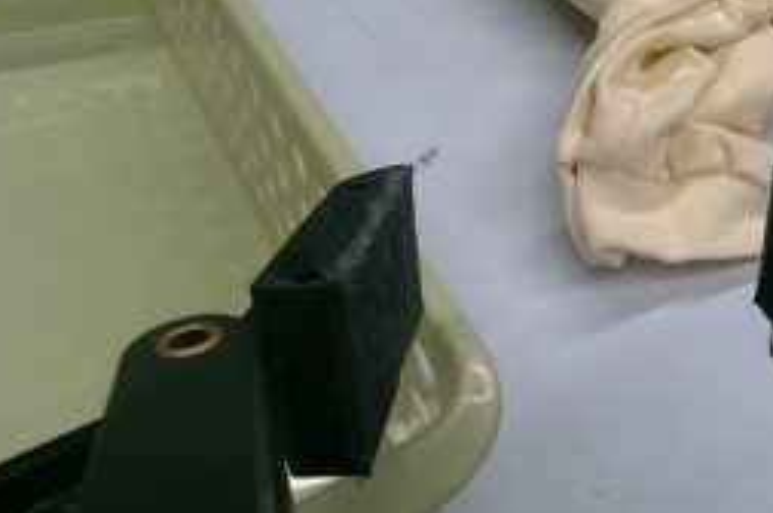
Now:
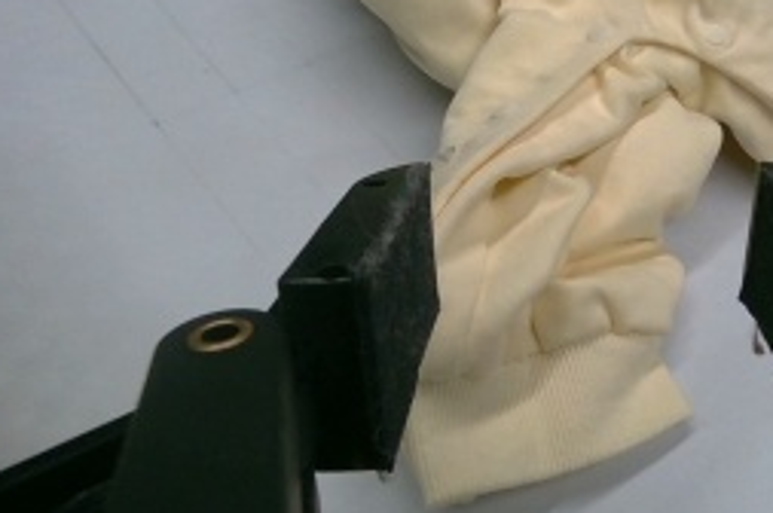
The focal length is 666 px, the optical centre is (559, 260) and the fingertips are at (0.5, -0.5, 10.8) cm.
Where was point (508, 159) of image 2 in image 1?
[659, 31]
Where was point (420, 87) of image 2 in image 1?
[568, 26]
